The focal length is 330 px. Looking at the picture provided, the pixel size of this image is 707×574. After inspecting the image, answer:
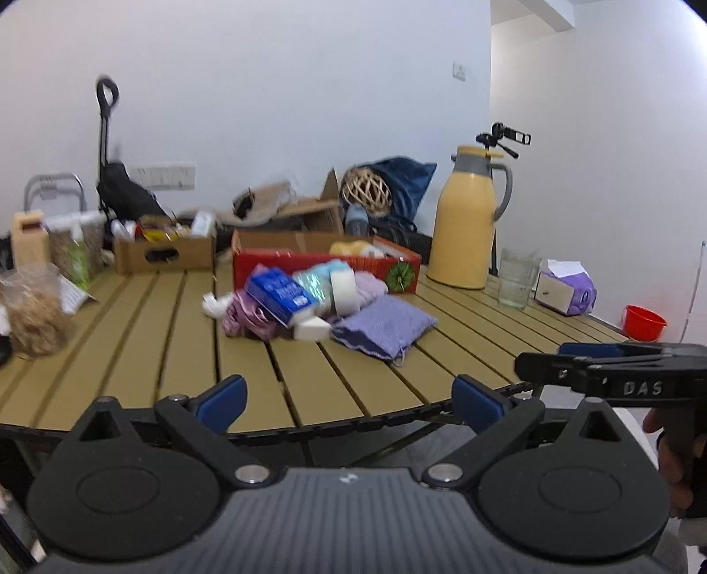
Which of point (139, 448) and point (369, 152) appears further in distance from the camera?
point (369, 152)

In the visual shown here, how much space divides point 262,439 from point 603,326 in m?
0.675

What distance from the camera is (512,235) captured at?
2478 mm

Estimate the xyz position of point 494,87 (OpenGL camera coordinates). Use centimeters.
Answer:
(134.6, 194.1, -240.3)

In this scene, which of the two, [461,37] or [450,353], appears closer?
[450,353]

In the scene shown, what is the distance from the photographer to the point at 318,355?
1.176ft

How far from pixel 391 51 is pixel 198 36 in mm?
835

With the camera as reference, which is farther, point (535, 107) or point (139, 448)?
point (535, 107)

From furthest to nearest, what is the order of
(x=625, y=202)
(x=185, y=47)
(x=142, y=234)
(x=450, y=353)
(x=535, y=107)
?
(x=535, y=107) → (x=625, y=202) → (x=185, y=47) → (x=142, y=234) → (x=450, y=353)

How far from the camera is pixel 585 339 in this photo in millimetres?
471

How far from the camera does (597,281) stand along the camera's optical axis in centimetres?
182.7

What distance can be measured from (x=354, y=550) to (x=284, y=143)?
1.312 meters

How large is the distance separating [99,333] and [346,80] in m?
1.293

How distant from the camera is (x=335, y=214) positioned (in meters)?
0.940

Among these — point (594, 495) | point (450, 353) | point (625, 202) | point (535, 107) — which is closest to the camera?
point (594, 495)

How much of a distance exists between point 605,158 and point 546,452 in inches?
101.35

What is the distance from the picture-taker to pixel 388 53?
46.38 inches

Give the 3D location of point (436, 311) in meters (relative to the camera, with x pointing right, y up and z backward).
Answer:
(0.145, -0.025, -0.537)

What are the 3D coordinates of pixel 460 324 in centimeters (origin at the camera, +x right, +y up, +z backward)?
(17.0, -4.4, -48.9)

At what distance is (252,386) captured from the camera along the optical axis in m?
0.288

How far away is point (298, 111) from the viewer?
113.8cm

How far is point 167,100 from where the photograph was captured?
92.6 centimetres
